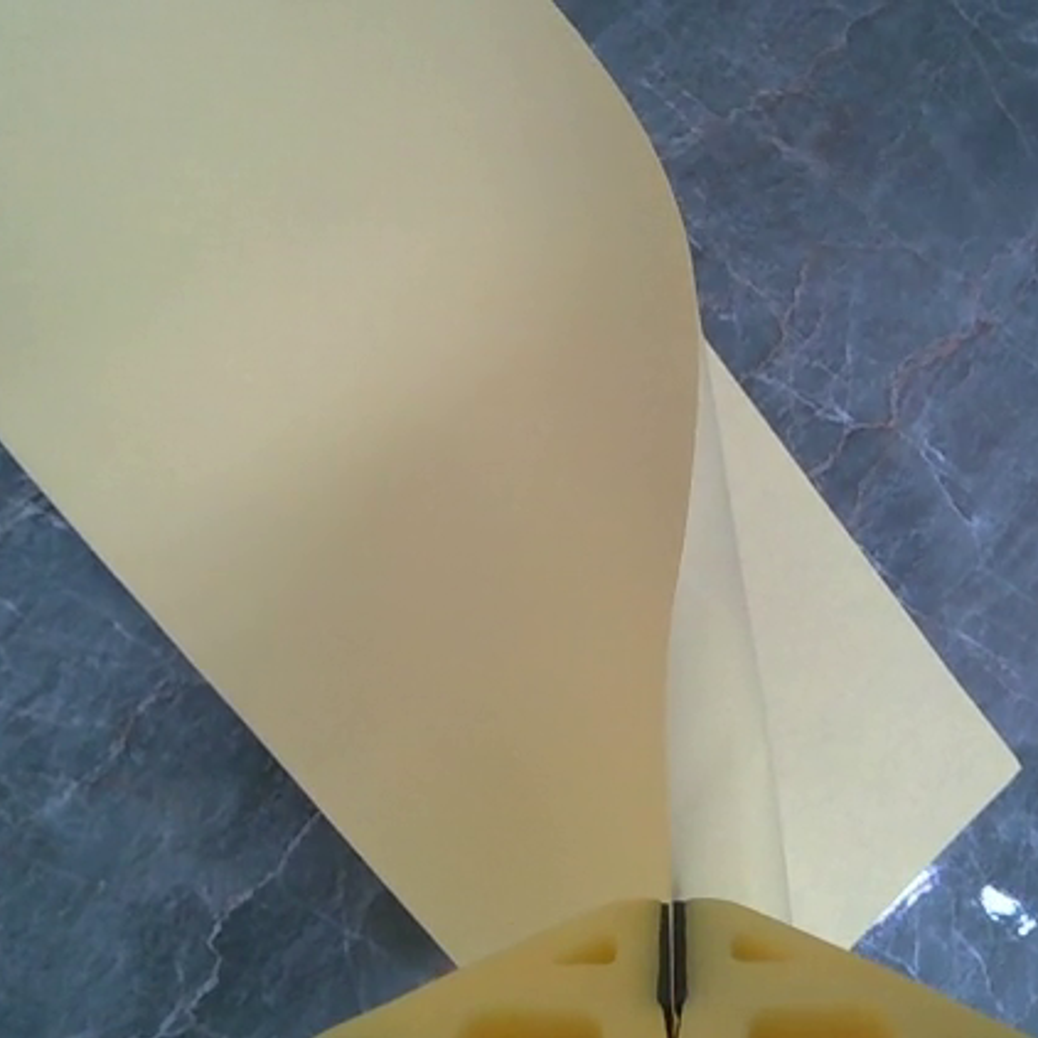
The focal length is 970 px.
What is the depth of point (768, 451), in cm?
16.2
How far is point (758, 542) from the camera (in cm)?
15.9
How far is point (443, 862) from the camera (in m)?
0.137
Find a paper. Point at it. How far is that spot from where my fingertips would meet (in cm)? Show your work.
Where the fingertips would meet: pixel (671, 950), depth: about 9.4 cm
Paper: pixel (313, 293), depth: about 14.2 cm
Forward = object depth - fingertip depth = 14.2 - 9.4 = 4.8 cm
Right of the fingertips: about -5.2 cm
Down from the fingertips: about -7.9 cm
Straight-line distance = sqrt(forward^2 + right^2 + down^2) = sqrt(4.8^2 + (-5.2)^2 + (-7.9)^2) = 10.6 cm
